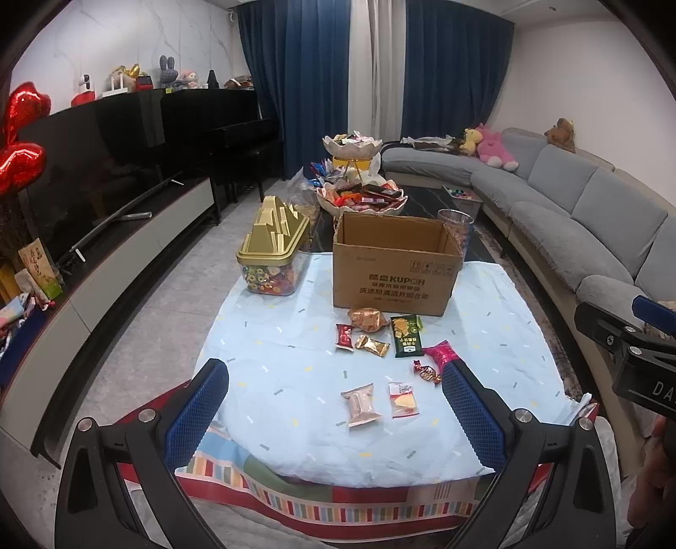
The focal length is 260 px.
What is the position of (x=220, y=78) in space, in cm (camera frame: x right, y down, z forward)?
(-119.2, -217.2, 185.6)

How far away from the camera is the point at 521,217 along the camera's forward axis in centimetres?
112.2

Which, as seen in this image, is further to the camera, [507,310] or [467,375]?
[507,310]

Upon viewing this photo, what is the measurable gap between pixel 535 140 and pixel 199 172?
2959 mm

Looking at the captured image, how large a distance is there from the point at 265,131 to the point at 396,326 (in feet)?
8.006

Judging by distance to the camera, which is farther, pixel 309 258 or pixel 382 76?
pixel 382 76

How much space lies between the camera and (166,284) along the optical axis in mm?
1291

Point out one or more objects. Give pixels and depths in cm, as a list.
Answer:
- beige wrapped bar [359,404]: 34.6 cm
- dark green crisp packet [406,335]: 45.8 cm
- magenta packet [439,352]: 41.1 cm
- striped multicolour cover [338,502]: 31.5 cm
- copper foil bag [366,317]: 46.6 cm
- twist-wrapped candy [427,372]: 39.7 cm

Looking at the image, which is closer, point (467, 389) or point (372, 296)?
point (467, 389)

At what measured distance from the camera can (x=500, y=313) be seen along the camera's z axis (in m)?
0.515

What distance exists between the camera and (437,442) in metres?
0.311

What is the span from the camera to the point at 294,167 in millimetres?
2670

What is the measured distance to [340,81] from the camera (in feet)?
6.711

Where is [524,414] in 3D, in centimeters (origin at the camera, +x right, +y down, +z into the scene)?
(6.3, 4.3, 6.2)

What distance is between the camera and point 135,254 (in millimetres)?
1020

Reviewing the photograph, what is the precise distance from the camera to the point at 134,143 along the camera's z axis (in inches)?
43.86

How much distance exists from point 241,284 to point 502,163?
2459 millimetres

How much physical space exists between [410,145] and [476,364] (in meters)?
2.260
